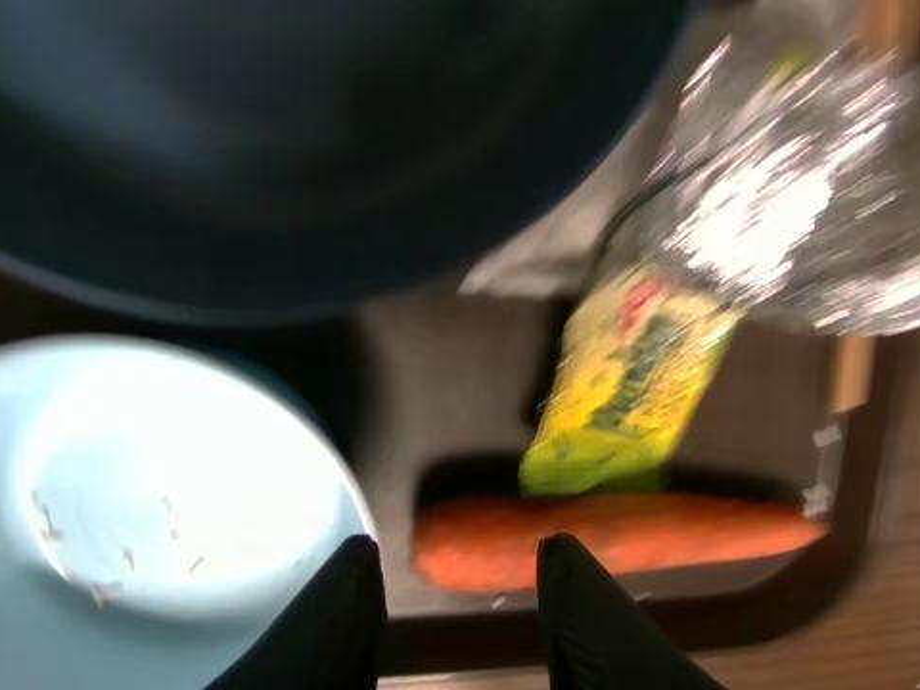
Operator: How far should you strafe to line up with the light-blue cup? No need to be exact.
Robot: Left: 106 mm
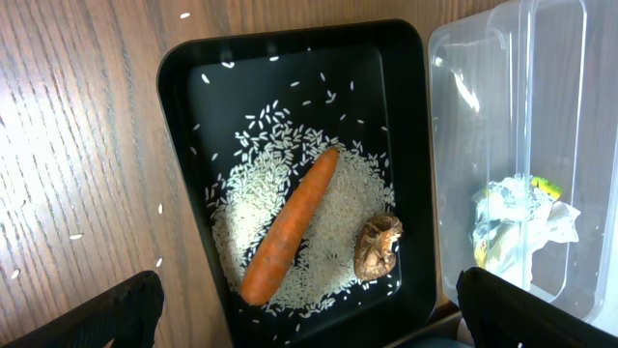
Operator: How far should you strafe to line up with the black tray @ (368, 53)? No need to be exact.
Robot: Right: 47 mm
